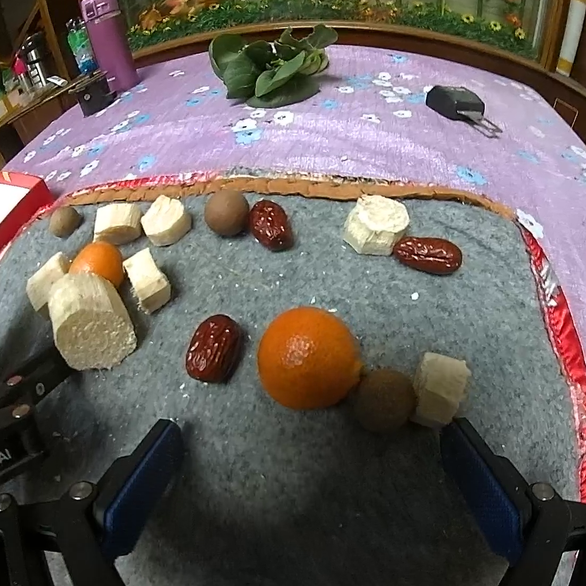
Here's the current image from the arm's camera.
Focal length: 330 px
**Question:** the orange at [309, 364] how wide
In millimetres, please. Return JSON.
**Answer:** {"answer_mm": 33}

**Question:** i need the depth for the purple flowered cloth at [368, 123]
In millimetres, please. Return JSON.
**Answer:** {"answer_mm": 233}

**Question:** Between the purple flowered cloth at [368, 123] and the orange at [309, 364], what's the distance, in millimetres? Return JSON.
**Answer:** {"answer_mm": 237}

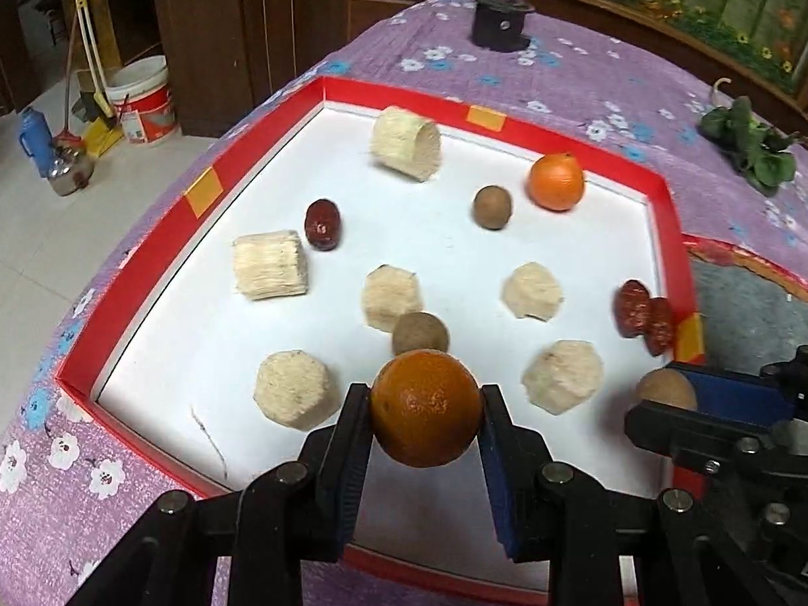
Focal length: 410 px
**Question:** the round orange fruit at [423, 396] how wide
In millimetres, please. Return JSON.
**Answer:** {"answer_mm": 30}

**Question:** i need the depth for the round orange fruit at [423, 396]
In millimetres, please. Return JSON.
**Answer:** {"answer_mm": 100}

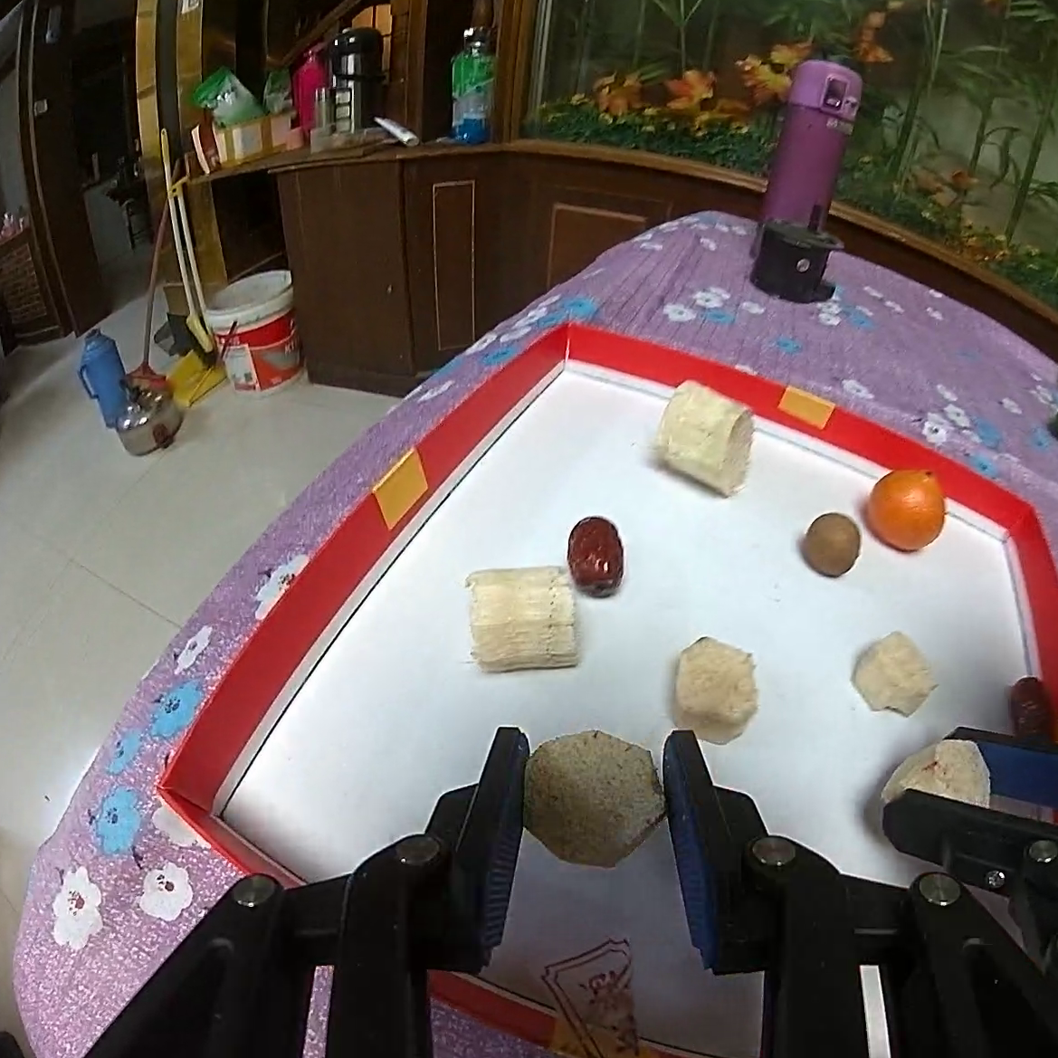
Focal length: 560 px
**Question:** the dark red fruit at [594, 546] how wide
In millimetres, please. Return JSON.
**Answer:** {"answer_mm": 17}

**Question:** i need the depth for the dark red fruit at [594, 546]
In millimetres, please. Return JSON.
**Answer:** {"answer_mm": 172}

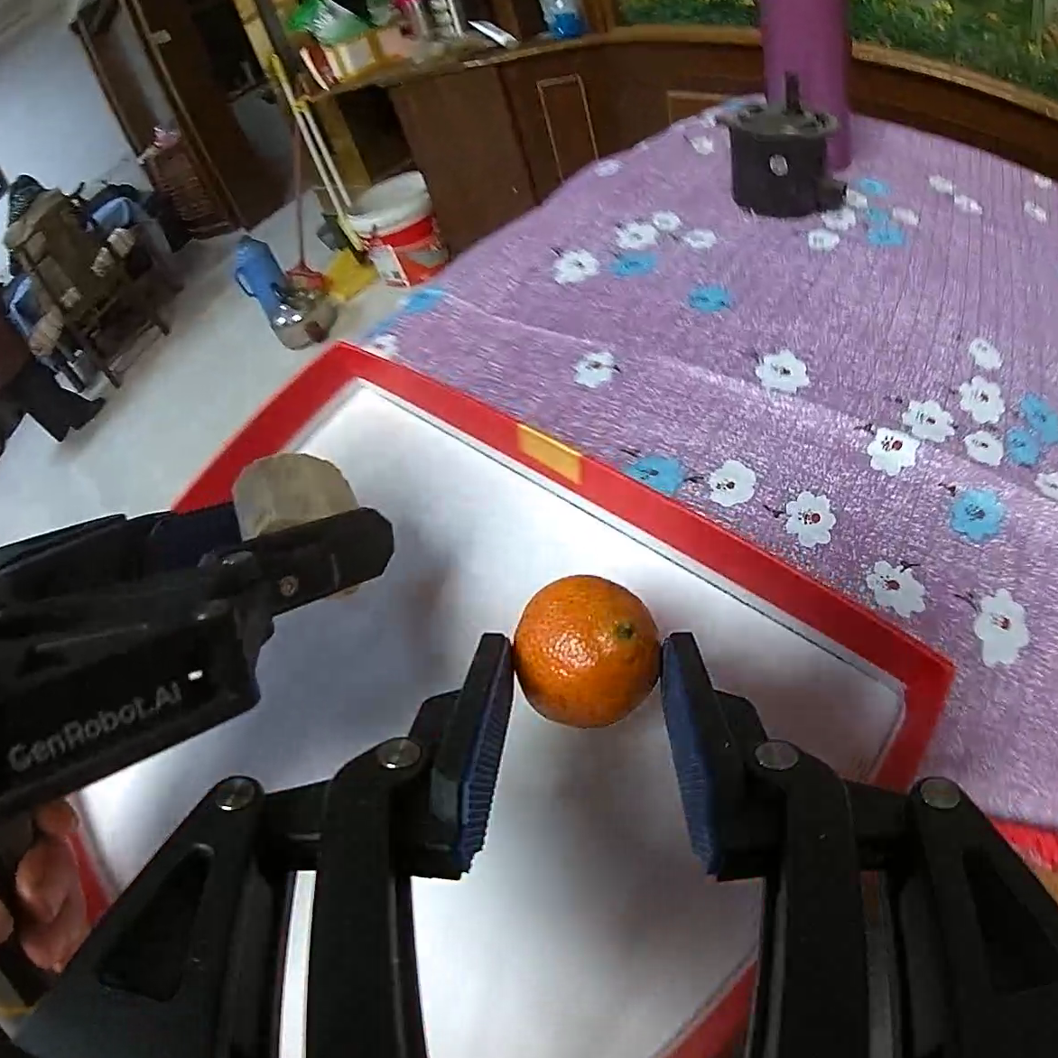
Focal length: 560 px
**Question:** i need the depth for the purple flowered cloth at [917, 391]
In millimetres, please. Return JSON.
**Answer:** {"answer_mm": 194}

